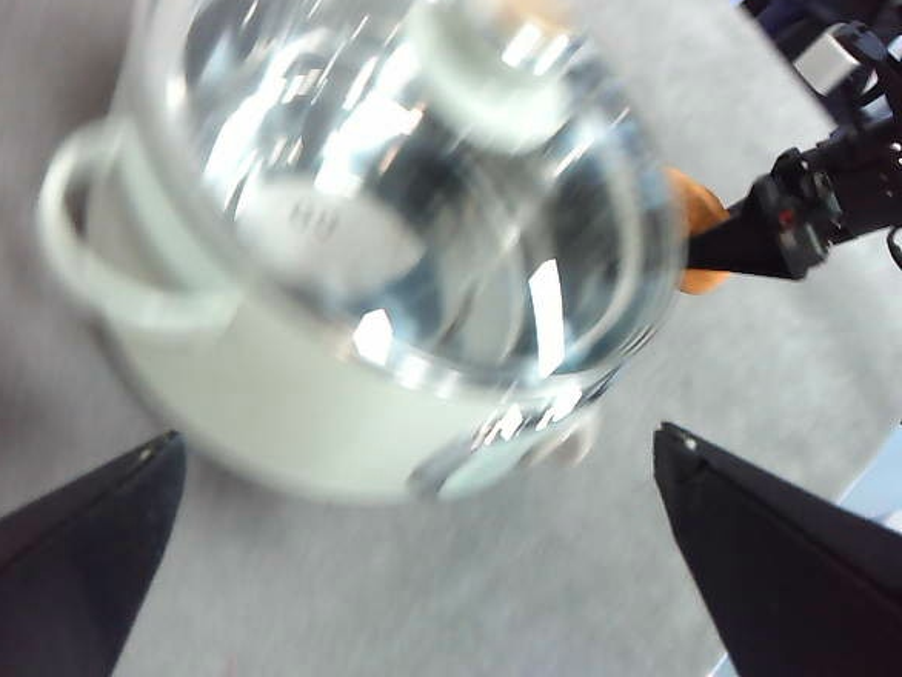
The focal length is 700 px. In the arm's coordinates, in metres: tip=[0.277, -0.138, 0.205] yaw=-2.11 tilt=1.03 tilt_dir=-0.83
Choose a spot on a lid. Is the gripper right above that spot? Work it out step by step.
Lid: at (397, 137)
Going straight down, the gripper lands at: (208, 637)
Gap right in the picture ≈ 0.050 m
Gap up in the picture ≈ 0.248 m
Picture right, in the arm's axes = (cos(yaw), sin(yaw)) = (cos(-2.11), sin(-2.11)) = (-0.513, -0.858)
Picture up, in the arm's axes = (-sin(yaw), cos(yaw)) = (0.858, -0.513)
Move = gap right × picture right + gap up × picture up = 0.050 × (-0.513, -0.858) + 0.248 × (0.858, -0.513) = (0.187, -0.170) m
Target = tip + move = (0.277, -0.138) + (0.187, -0.170) = (0.464, -0.308) m
Length of the move = √(0.187² + (-0.170)²) = 0.253 m
Lined up (within 0.02 m)? 0.253 ≥ 0.02, so no
